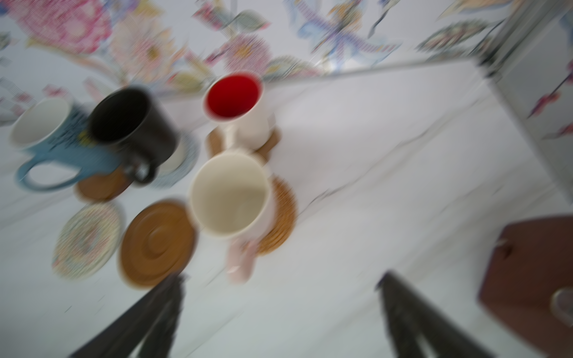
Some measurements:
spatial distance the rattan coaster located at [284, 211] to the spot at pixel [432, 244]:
185 millimeters
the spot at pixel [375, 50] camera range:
391 millimeters
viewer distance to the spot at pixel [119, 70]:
413 millimeters
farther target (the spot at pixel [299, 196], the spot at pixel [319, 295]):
The spot at pixel [299, 196]
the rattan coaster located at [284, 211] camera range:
279 millimeters
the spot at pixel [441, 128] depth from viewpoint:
307 millimeters
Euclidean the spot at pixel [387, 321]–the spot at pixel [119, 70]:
560 millimeters
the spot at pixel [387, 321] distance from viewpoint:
90 millimeters
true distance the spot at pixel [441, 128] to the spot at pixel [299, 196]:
240 millimeters
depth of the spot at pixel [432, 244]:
243 millimeters
